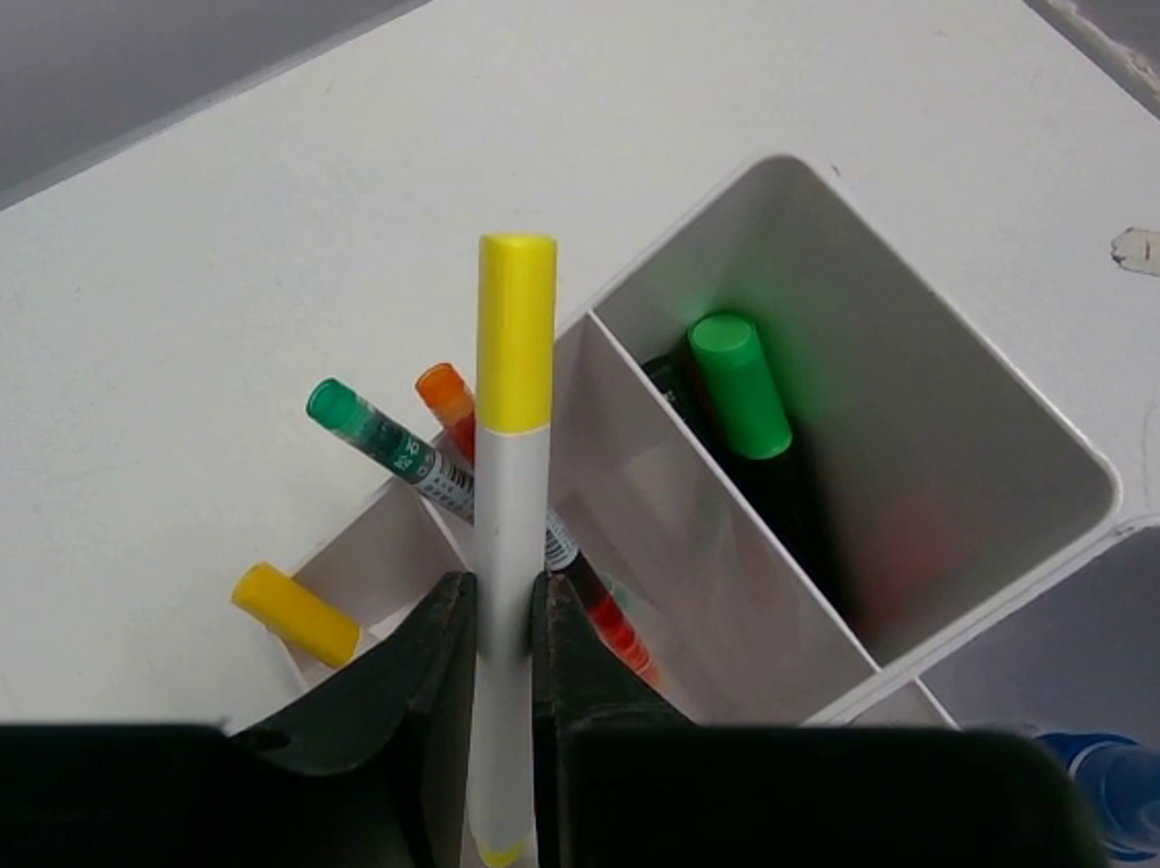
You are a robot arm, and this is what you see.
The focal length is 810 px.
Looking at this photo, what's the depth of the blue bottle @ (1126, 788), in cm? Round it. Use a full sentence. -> The range from the camera to the blue bottle @ (1126, 788) is 14 centimeters.
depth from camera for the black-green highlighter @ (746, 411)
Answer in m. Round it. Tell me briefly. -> The black-green highlighter @ (746, 411) sits 0.20 meters from the camera.
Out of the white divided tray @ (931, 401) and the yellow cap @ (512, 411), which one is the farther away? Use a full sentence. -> Checking the white divided tray @ (931, 401) against the yellow cap @ (512, 411), the farther from the camera turns out to be the white divided tray.
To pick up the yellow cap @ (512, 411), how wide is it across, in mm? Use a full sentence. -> To fit around the yellow cap @ (512, 411), the fingers should spread 12 millimeters.
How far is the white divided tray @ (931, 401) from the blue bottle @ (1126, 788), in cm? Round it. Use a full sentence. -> The distance separating the white divided tray @ (931, 401) and the blue bottle @ (1126, 788) is roughly 8 centimeters.
